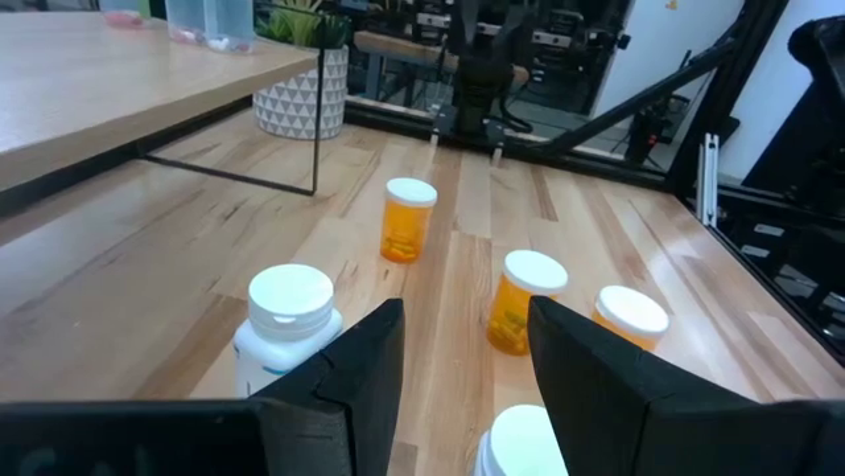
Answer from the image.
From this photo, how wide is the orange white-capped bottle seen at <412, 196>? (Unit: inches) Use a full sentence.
Measured across, the orange white-capped bottle seen at <412, 196> comes to 1.5 inches.
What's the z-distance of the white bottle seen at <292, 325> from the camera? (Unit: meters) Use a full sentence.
From where the picture was taken, the white bottle seen at <292, 325> is about 0.191 meters away.
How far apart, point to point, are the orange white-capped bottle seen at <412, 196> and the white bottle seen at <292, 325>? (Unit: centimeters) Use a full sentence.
The direct distance between the orange white-capped bottle seen at <412, 196> and the white bottle seen at <292, 325> works out to 19.4 centimeters.
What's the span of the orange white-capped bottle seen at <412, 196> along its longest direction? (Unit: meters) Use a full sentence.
Along its longest axis, the orange white-capped bottle seen at <412, 196> measures 0.076 meters.
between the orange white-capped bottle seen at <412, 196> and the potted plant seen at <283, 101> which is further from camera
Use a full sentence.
Between the potted plant seen at <283, 101> and the orange white-capped bottle seen at <412, 196>, the one that lies farther from the camera is the potted plant.
